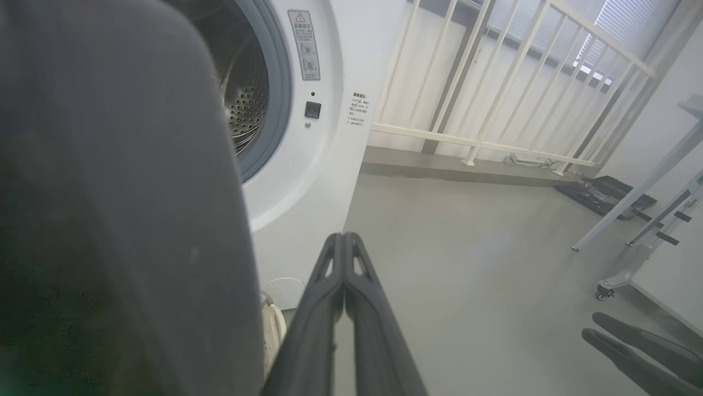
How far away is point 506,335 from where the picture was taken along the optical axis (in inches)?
27.06

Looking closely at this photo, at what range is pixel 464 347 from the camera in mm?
627

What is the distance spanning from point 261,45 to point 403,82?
113.0cm

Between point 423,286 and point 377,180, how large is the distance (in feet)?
2.138

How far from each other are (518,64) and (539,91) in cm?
28.8

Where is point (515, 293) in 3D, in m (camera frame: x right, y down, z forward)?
(0.523, 0.318, 0.846)

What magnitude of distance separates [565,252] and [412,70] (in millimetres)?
1077

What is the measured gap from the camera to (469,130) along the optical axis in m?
1.557

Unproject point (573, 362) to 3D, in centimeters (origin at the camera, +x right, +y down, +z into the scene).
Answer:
(56.6, 43.0, 65.9)

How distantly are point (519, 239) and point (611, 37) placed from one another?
132.4 centimetres

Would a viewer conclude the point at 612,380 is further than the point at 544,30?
No

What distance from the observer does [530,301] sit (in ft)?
2.727

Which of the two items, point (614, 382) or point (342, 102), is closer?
point (342, 102)

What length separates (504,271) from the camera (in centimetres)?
93.0

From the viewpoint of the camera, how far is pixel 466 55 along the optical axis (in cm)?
129.0

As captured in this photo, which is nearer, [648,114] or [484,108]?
[484,108]

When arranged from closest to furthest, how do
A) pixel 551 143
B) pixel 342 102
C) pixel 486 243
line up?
pixel 342 102, pixel 486 243, pixel 551 143

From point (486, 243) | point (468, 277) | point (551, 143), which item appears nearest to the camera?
point (468, 277)

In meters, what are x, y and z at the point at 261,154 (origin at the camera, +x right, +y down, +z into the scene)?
(-0.126, -0.054, 0.390)

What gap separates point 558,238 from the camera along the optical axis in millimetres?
1266

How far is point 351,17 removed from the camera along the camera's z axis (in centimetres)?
32.3

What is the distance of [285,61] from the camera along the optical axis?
0.337m

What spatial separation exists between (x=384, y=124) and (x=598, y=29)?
49.60 inches
